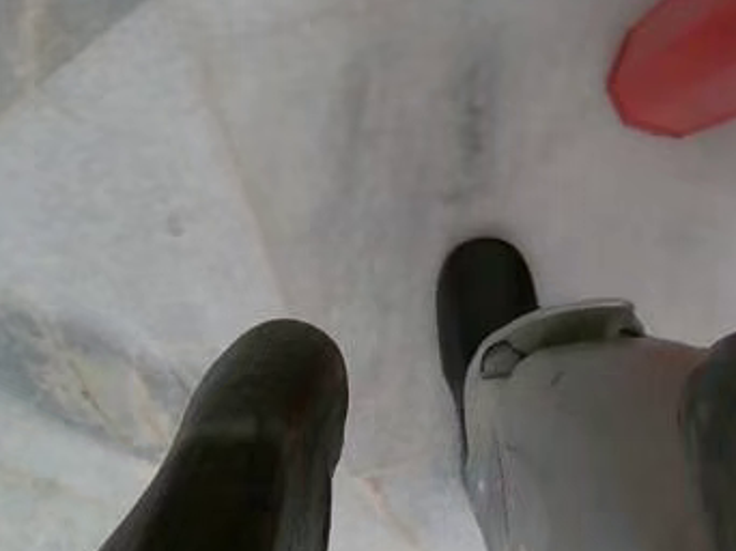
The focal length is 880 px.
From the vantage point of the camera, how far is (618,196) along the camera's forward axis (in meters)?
0.600

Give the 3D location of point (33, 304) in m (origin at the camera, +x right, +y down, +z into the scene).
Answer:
(-0.236, 0.022, 0.636)

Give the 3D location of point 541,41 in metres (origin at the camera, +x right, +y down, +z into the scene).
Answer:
(0.118, -0.158, 0.596)

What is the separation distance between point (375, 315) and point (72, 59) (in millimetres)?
269

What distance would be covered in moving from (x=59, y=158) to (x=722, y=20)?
438 millimetres

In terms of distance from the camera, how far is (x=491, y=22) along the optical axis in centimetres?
59.7

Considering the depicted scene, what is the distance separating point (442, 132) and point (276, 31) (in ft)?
0.428

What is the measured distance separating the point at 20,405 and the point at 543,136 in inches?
16.47

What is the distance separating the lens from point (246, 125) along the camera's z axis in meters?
0.614

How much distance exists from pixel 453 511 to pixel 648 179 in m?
0.275

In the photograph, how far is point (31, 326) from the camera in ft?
2.092

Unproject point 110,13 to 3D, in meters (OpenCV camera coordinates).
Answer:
(-0.172, -0.174, 0.615)

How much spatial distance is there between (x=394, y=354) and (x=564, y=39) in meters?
0.247

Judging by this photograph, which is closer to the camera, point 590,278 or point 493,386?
point 493,386

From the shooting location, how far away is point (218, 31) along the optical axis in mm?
611

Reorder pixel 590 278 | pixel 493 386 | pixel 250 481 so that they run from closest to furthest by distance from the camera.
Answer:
pixel 250 481 → pixel 493 386 → pixel 590 278

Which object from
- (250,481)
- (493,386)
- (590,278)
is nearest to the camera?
(250,481)

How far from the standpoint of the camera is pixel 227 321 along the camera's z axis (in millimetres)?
627

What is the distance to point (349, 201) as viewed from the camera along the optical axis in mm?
614

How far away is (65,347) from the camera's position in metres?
0.637

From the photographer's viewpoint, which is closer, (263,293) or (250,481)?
(250,481)

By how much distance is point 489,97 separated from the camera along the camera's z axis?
1.975 ft
